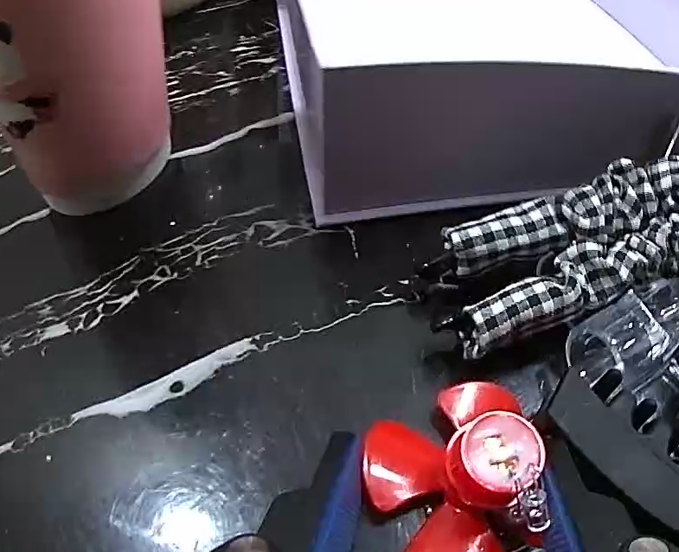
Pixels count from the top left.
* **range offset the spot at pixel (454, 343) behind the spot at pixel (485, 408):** 2.3 cm
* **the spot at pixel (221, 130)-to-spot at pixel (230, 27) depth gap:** 6.4 cm
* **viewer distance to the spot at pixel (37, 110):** 14.1 cm
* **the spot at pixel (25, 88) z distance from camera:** 13.4 cm
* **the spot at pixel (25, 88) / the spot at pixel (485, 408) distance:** 16.1 cm
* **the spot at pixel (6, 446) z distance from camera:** 13.0 cm
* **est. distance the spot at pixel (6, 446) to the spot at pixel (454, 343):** 13.9 cm
